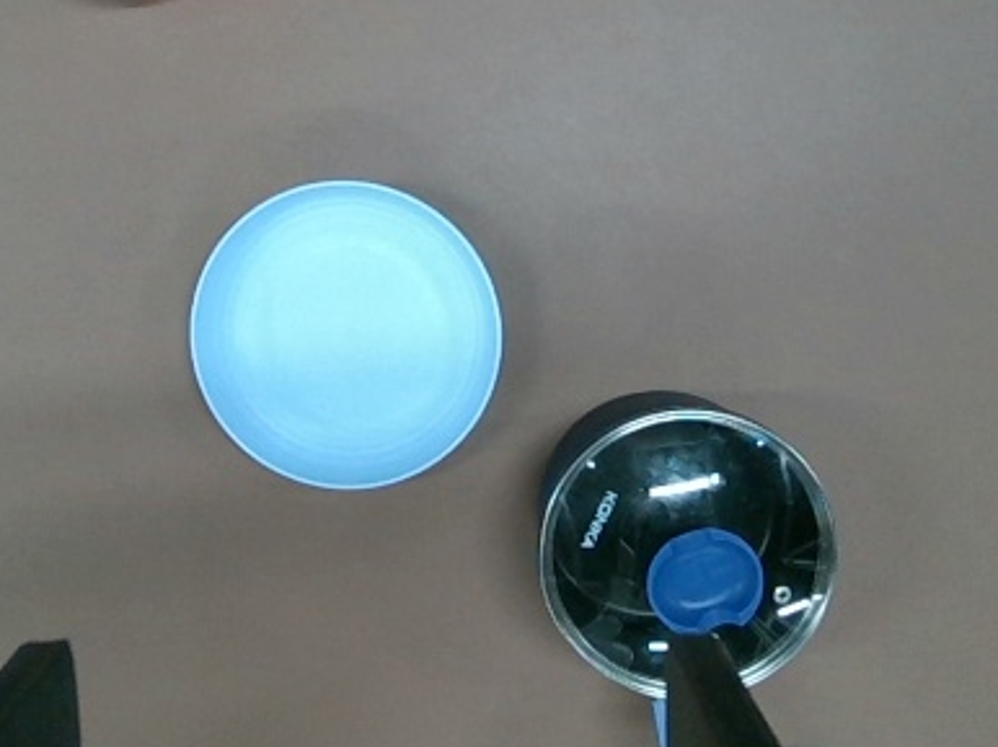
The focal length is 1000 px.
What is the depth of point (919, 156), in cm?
63.8
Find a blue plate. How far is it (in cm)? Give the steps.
Location: (347, 311)
Endpoints: (192, 334), (500, 334)
Apparent size = 500 - 192 = 308 px
Physical size ≈ 19.8 cm
Depth = focal length · physical size / apparent size = 1000 · 19.8 / 308 = 64.3 cm
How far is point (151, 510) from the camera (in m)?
0.67
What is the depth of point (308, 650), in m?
0.67
